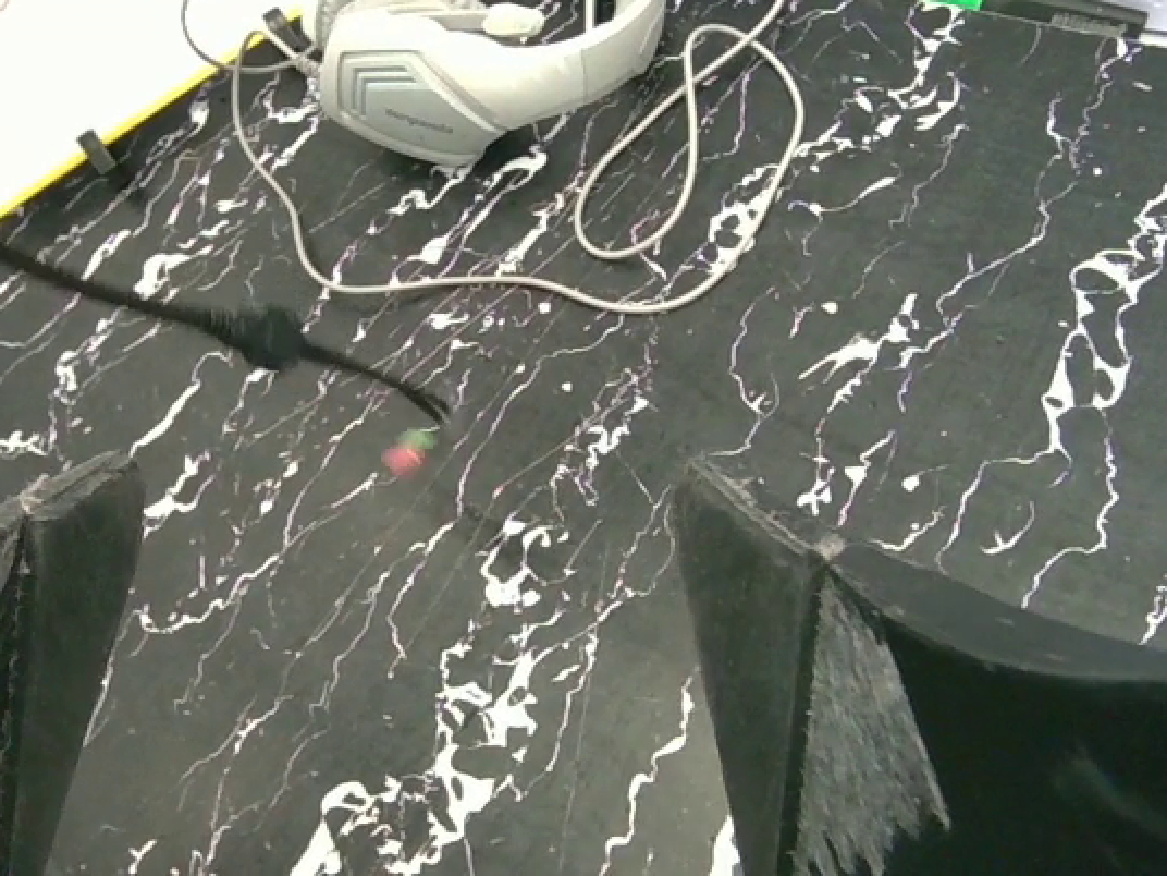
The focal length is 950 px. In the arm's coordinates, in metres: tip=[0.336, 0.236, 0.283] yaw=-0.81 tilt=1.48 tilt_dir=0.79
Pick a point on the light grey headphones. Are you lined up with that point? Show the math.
Light grey headphones: at (434, 86)
Where the gripper would land if lowered straight down: (662, 781)
Offset right in the picture ≈ -0.060 m
Offset up in the picture ≈ 0.330 m
Picture right, in the arm's axes = (cos(yaw), sin(yaw)) = (cos(-0.81), sin(-0.81)) = (0.689, -0.724)
Picture up, in the arm's axes = (-sin(yaw), cos(yaw)) = (0.724, 0.689)
Move = offset right · picture right + offset up · picture up = -0.060 · (0.689, -0.724) + 0.330 · (0.724, 0.689) = (0.198, 0.271) m
New position = tip + move = (0.336, 0.236) + (0.198, 0.271) = (0.534, 0.507) m
Distance to move = √(0.198² + 0.271²) = 0.336 m
Lined up (within 0.02 m)? 0.336 ≥ 0.02, so no
